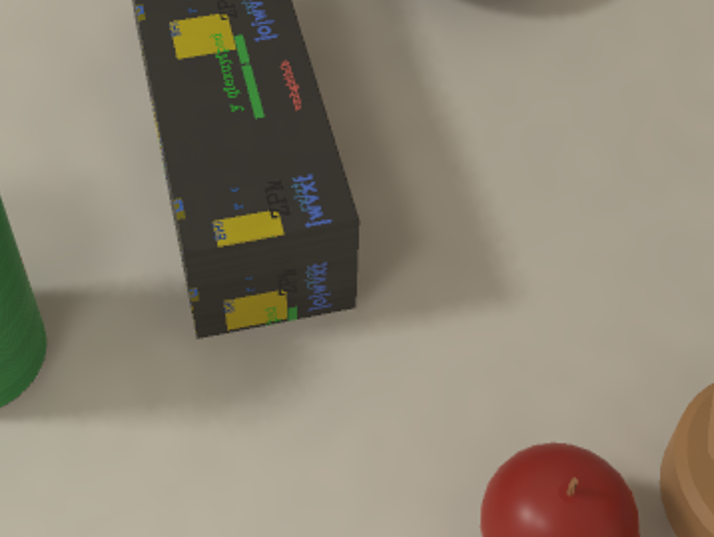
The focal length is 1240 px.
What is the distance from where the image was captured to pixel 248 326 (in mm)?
574

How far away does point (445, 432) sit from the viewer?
0.551m

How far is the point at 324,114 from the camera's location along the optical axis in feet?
1.826

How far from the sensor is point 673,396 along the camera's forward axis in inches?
22.20

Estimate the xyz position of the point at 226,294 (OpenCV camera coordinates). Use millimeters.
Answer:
(-58, 11, 547)

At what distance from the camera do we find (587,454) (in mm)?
494

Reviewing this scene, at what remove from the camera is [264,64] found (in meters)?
0.573

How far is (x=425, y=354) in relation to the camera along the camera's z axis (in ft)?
1.877

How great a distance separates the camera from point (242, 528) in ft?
1.720

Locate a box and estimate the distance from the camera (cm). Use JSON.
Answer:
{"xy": [240, 124], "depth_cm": 55.2}
